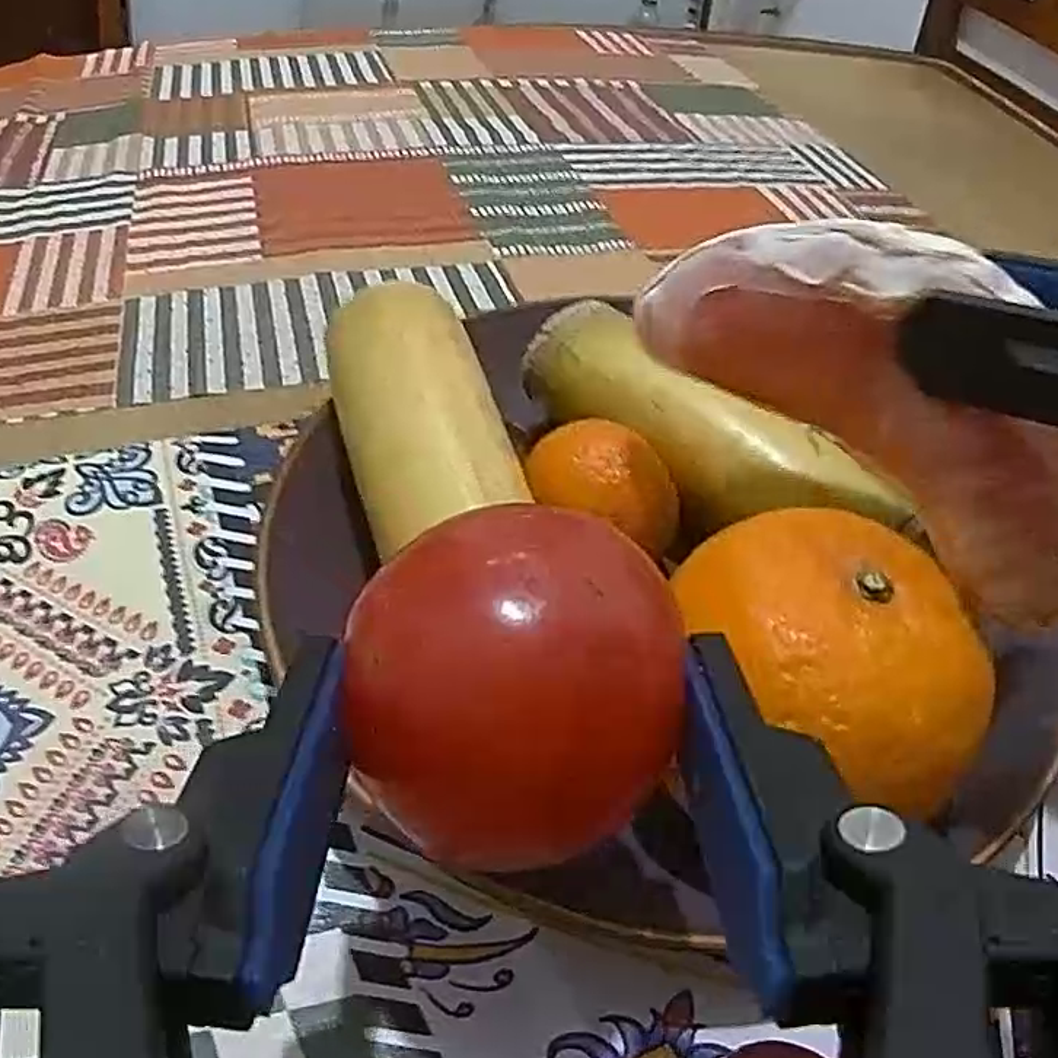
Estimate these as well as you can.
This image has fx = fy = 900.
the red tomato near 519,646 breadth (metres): 0.042
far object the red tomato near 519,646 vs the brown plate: brown plate
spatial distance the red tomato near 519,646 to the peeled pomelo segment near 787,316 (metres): 0.086
